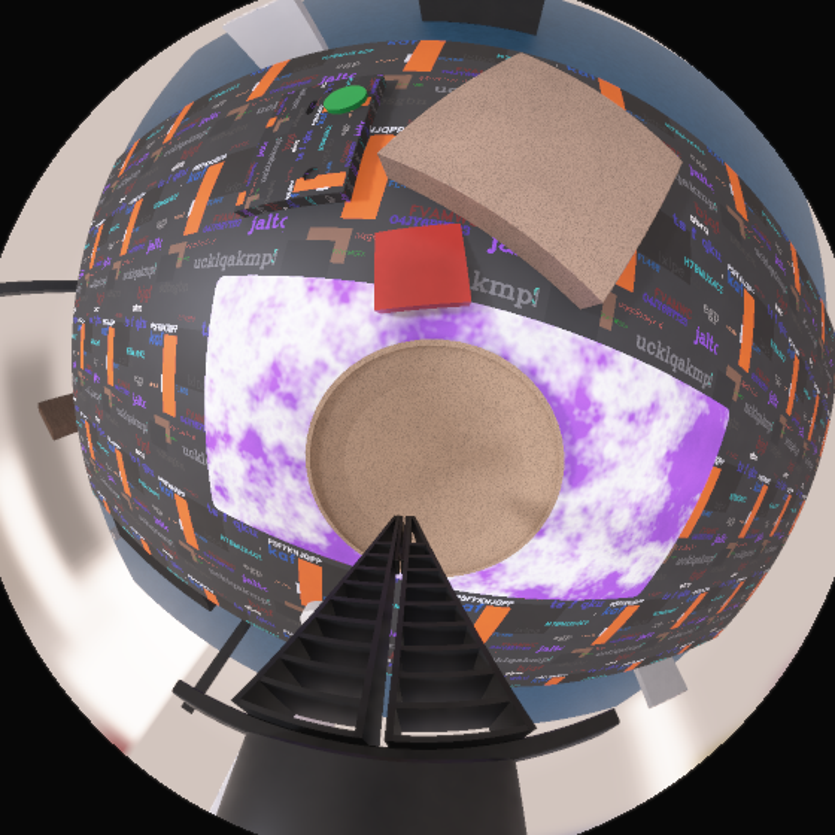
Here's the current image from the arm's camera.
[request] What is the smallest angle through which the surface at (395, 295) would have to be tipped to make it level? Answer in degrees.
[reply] 15 deg
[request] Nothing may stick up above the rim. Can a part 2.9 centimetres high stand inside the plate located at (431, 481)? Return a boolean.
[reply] false
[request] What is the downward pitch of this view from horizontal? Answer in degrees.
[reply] 75 deg
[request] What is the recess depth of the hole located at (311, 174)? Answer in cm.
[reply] 0.4 centimetres
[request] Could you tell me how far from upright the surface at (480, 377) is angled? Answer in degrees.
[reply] 69 deg
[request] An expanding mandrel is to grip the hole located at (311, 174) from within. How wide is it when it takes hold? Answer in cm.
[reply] 1.5 centimetres
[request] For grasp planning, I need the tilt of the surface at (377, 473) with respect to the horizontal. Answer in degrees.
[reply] 0 deg
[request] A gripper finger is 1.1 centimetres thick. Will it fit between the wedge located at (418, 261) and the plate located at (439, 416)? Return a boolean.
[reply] true
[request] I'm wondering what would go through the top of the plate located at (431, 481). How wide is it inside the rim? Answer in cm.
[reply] 19.2 centimetres
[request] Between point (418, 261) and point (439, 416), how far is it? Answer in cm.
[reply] 11.1 centimetres
